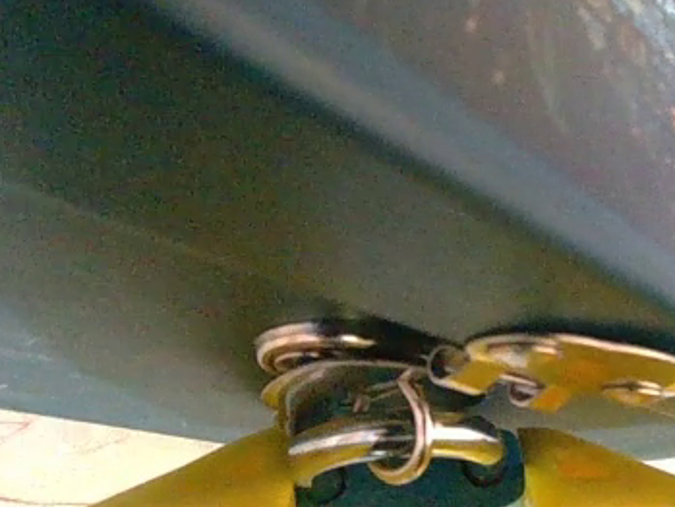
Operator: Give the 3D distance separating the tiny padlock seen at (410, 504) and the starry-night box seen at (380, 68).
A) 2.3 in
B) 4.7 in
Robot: A
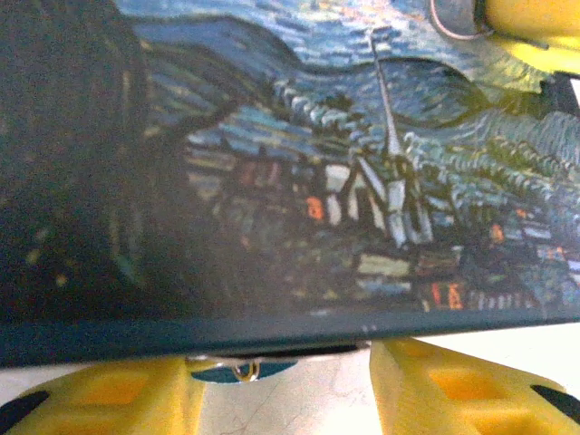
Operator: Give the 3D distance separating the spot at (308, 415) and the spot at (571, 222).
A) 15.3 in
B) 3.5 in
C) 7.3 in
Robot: B
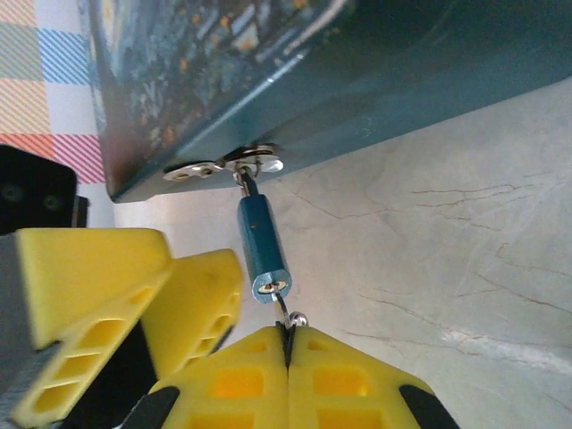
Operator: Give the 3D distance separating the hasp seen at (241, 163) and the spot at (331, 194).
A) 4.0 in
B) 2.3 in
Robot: B
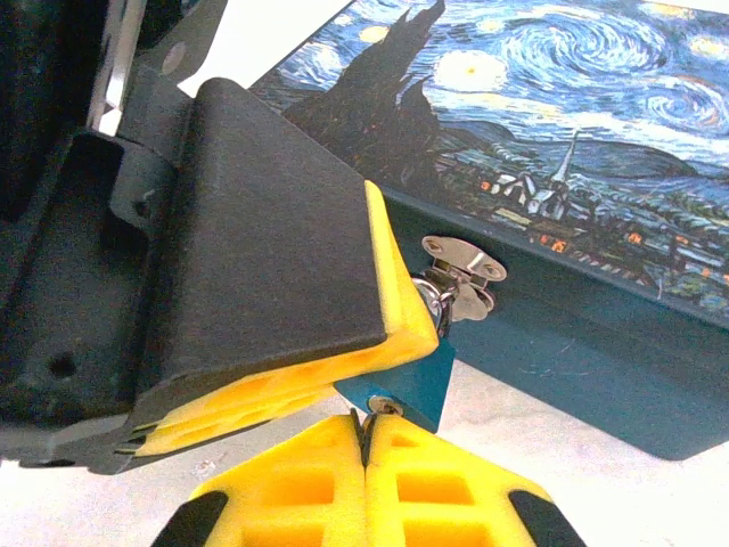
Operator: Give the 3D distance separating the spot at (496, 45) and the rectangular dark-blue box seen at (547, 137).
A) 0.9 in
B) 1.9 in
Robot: B
